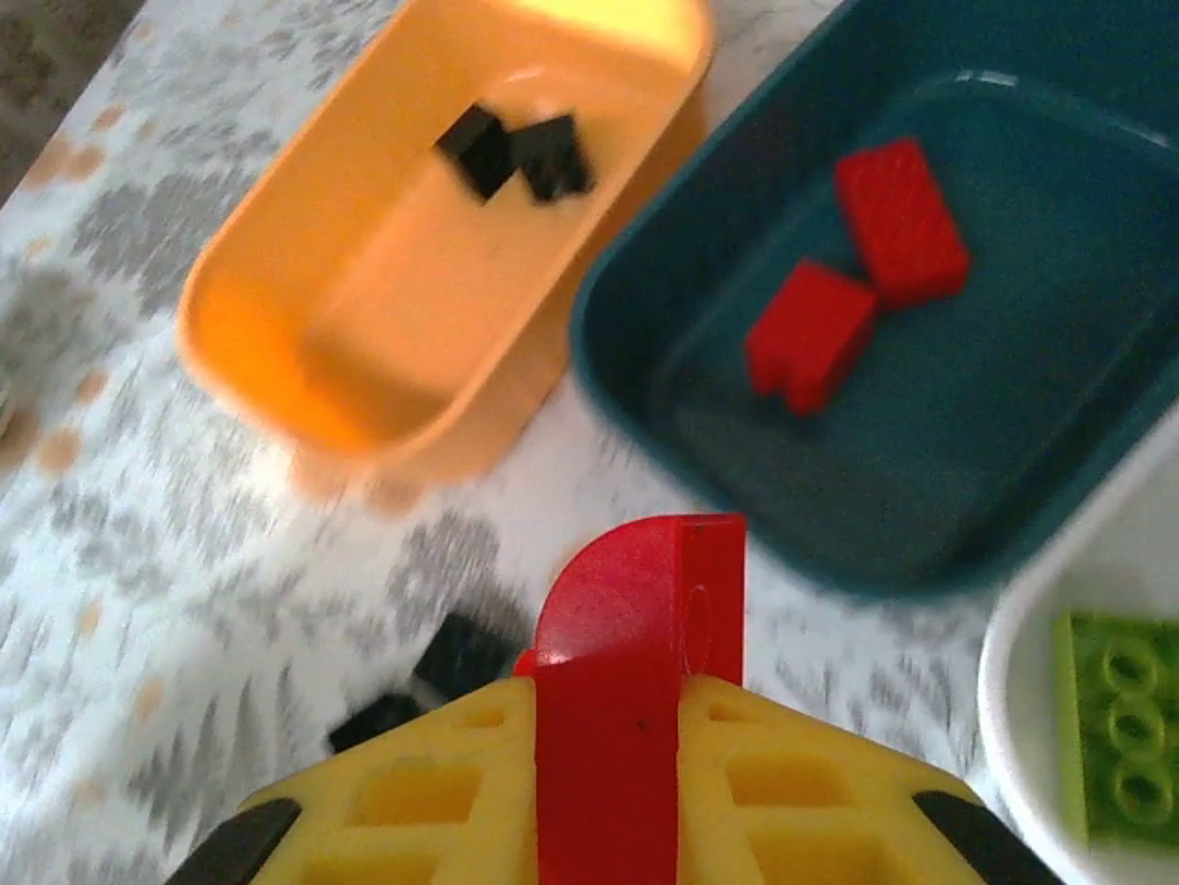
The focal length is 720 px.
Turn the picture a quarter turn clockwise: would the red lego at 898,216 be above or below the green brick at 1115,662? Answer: Above.
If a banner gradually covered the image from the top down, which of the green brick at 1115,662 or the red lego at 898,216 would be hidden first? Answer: The red lego.
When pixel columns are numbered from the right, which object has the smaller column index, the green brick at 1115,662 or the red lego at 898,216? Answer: The green brick.
